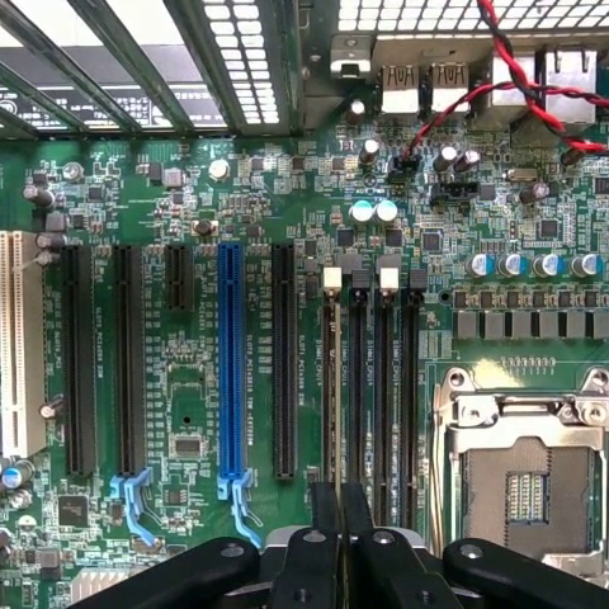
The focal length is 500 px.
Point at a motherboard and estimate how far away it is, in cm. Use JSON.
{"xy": [223, 324], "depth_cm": 19.4}
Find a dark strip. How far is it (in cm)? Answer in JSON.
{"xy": [78, 267], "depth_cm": 19.6}
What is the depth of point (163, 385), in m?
0.201
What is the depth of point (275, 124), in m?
0.185
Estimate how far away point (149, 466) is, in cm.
20.2
